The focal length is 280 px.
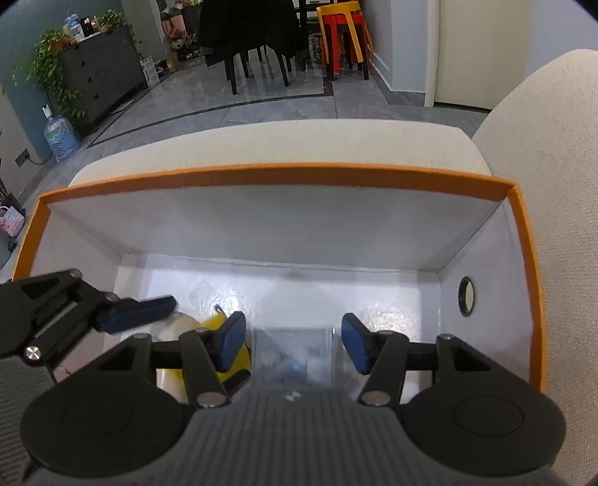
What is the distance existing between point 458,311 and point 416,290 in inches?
1.60

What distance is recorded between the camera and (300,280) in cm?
20.4

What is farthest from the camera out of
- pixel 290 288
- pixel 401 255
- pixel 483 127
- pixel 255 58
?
pixel 255 58

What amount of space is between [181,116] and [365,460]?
6.765 ft

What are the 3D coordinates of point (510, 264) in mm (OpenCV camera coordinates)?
(91, 5, 93)

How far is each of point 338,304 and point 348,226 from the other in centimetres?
7.2

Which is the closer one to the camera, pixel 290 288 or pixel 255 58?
pixel 290 288

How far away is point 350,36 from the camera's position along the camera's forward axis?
4.714 feet

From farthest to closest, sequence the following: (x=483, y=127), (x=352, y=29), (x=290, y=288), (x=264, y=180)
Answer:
(x=352, y=29), (x=483, y=127), (x=290, y=288), (x=264, y=180)

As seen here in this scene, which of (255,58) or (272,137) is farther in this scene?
(255,58)

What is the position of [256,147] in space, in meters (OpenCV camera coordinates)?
(-0.042, -0.112, 0.280)

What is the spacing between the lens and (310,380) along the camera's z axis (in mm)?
168

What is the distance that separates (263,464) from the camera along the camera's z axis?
39 millimetres

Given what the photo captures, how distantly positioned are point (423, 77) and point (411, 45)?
21.3 centimetres

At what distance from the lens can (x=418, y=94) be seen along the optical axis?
4.305 feet

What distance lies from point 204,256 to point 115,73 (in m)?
3.243

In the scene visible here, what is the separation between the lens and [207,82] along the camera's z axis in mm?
2127

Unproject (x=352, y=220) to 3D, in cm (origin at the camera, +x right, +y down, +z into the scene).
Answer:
(2.8, -1.6, 13.5)

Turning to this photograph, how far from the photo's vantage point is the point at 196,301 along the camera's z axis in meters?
0.209

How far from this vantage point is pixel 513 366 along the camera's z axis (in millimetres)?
81

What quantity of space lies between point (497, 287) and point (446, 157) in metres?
0.191

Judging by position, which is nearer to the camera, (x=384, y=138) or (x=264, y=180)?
(x=264, y=180)

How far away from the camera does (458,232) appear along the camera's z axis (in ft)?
0.426
